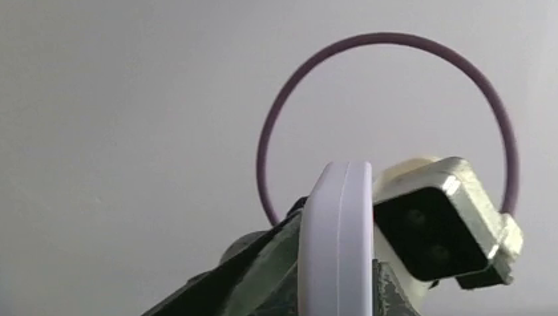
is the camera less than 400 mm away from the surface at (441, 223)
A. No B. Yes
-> B. Yes
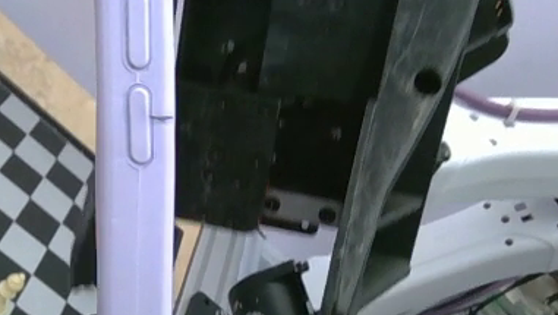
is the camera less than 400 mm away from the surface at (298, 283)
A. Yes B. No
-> B. No
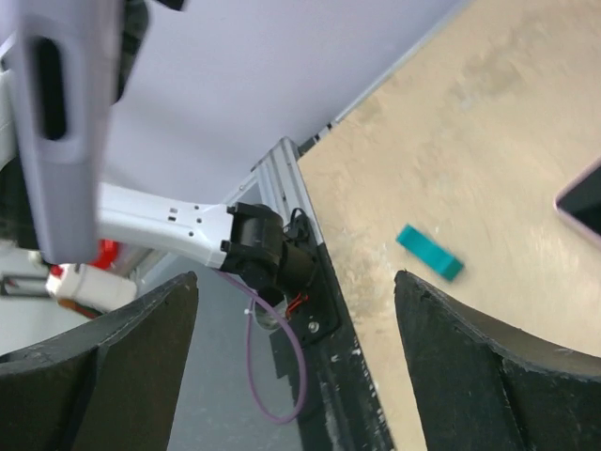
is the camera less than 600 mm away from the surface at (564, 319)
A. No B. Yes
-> B. Yes
